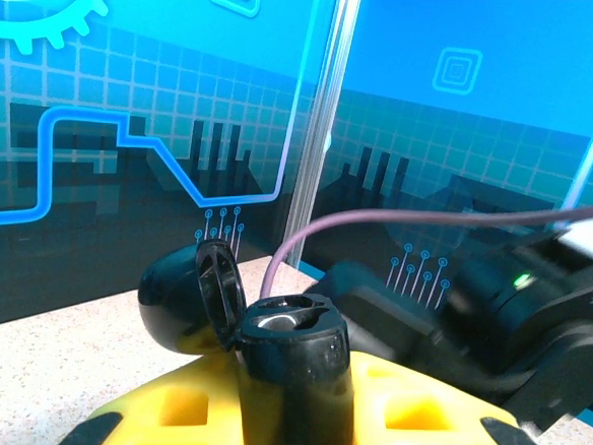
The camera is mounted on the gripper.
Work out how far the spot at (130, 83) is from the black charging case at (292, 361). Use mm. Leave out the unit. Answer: 590
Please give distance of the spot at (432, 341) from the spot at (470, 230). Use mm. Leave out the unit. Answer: 599
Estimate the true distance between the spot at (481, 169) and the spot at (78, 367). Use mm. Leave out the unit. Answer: 698
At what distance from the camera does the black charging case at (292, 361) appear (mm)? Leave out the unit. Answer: 63
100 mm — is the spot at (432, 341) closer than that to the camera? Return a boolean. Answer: False
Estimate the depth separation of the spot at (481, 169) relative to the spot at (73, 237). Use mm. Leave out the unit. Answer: 141
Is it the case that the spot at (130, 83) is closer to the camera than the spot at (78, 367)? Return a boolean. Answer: False
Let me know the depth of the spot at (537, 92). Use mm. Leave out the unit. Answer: 642
